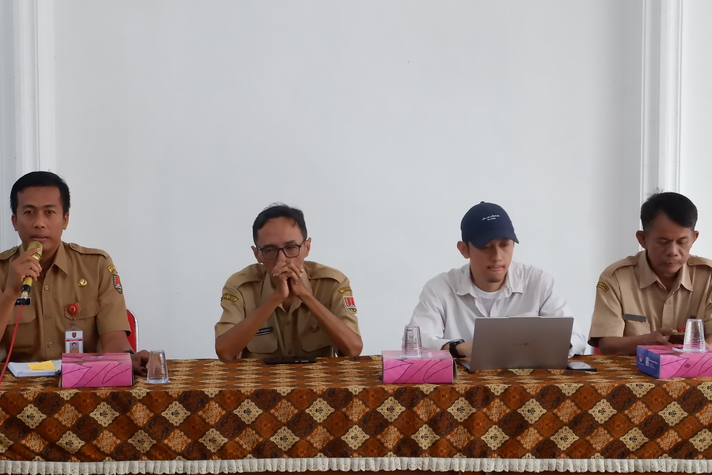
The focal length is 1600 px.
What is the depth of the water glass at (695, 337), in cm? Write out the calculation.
Opposite edges: (694, 318), (694, 352)
Physical span: about 10.3 cm
Apparent span = 352 - 318 = 34 px
Depth = focal length * physical span / apparent span = 1600 * 10.3 / 34 = 484.7 cm
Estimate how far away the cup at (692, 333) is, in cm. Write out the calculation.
Opposite edges: (694, 318), (694, 352)
Physical span: about 10.3 cm
Apparent span = 352 - 318 = 34 px
Depth = focal length * physical span / apparent span = 1600 * 10.3 / 34 = 484.7 cm
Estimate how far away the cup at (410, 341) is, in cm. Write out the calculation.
Opposite edges: (413, 324), (411, 358)
Physical span: about 10.1 cm
Apparent span = sqrt((413 - 411)^2 + (358 - 324)^2) = 34 px
Depth = focal length * physical span / apparent span = 1600 * 10.1 / 34 = 475.3 cm
